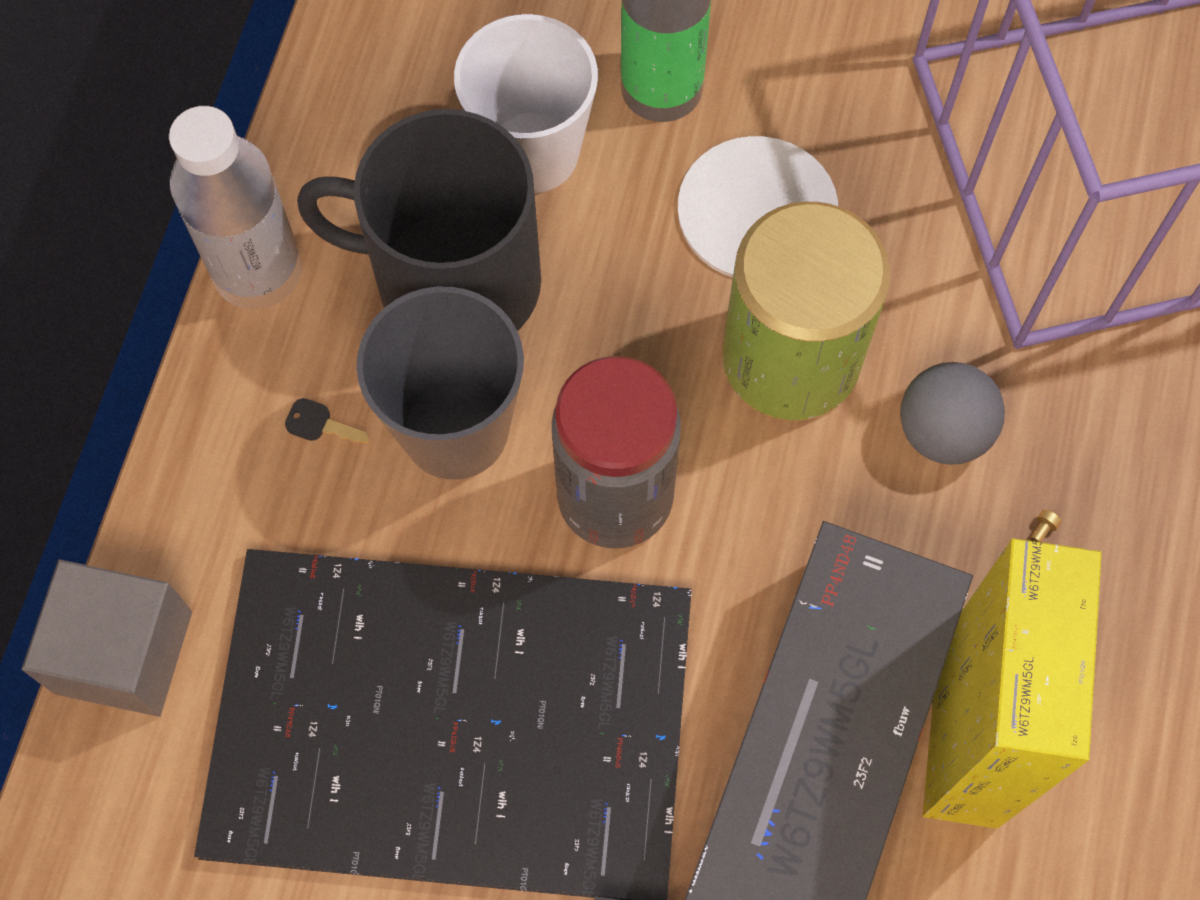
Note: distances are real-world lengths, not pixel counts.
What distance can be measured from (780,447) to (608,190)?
0.177 metres

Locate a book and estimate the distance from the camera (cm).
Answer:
(449, 726), 86.9 cm

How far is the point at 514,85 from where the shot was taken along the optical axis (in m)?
0.975

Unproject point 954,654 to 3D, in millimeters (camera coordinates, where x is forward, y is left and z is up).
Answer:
(834, -166, -96)

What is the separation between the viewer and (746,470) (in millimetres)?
926

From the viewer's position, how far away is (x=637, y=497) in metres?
0.836

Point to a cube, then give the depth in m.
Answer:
(108, 638), 0.839 m

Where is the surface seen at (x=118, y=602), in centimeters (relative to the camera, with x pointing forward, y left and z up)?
(84.5, 22.9, -7.2)

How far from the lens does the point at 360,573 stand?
89.7 centimetres

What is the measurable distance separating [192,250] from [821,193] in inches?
34.45

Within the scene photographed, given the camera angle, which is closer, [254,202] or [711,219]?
[254,202]

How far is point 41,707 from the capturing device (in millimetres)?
883

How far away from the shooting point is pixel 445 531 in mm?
915

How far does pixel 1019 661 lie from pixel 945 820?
0.588ft

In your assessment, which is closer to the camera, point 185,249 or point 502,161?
point 502,161

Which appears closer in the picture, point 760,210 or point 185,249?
point 760,210

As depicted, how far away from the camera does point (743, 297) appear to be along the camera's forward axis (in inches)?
33.18

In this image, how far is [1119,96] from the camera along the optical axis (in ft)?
3.292

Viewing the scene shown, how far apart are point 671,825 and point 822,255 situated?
0.924 feet
